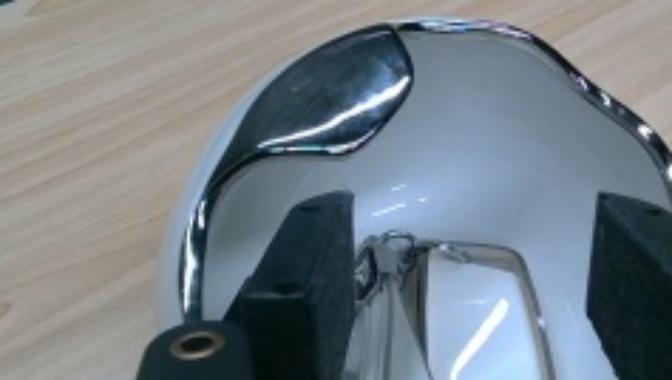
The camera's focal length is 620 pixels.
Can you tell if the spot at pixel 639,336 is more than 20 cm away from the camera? No
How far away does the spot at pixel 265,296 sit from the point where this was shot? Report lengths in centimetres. 7.6 cm
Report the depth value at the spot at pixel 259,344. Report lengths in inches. 3.0 in
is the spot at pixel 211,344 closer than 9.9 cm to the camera Yes
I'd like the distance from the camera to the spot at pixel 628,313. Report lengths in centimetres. 8.6 cm
